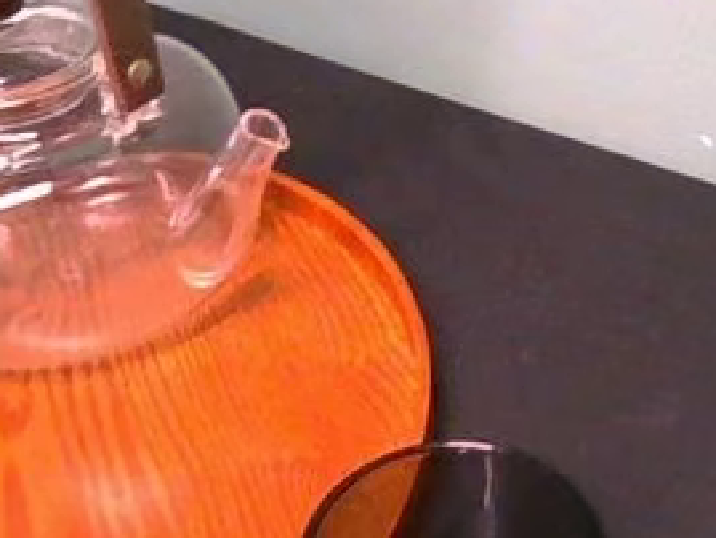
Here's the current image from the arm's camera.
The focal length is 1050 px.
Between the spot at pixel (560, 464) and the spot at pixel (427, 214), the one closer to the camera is the spot at pixel (560, 464).
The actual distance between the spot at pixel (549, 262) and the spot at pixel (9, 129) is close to 19.9 cm.
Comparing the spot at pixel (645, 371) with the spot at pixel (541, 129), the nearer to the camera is the spot at pixel (645, 371).
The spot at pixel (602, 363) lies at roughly 35.6 cm from the camera.
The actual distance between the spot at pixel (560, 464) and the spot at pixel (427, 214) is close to 15.7 cm.
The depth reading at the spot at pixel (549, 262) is 41.1 cm.
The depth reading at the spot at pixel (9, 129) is 34.0 cm.
